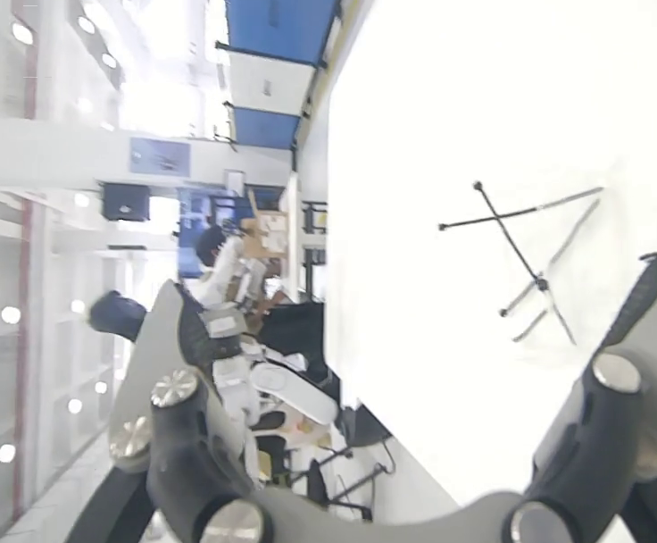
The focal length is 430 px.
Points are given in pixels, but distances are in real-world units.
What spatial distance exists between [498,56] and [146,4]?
6.627 m

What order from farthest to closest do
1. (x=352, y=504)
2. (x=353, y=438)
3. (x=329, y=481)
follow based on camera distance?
(x=329, y=481) → (x=352, y=504) → (x=353, y=438)

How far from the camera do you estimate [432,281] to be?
0.368 metres

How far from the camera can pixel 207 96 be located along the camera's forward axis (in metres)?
5.810

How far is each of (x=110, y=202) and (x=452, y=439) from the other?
621.5 cm

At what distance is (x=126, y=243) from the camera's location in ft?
20.869

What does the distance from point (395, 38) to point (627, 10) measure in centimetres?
35.1

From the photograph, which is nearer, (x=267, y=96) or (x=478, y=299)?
(x=478, y=299)

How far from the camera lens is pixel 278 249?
2060 millimetres

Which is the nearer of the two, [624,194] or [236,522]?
[236,522]

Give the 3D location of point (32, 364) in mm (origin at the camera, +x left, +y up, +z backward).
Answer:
(3678, -1178, -5957)

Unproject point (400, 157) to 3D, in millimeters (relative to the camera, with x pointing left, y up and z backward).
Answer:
(-90, 132, -452)

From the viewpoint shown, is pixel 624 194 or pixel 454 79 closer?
pixel 624 194

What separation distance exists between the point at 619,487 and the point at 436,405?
1.039ft

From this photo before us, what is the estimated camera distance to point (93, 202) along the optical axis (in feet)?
20.519

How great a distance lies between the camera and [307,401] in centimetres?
212.8

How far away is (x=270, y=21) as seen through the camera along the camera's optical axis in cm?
347.7

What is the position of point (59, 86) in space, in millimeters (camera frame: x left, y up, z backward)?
(3308, 2384, -5740)

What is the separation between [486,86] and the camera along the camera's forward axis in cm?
27.8

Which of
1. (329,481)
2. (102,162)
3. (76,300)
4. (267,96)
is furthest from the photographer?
(76,300)

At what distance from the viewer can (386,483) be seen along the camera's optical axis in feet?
8.803

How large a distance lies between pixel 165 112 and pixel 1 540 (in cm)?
546.2

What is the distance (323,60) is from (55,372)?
558.2 cm
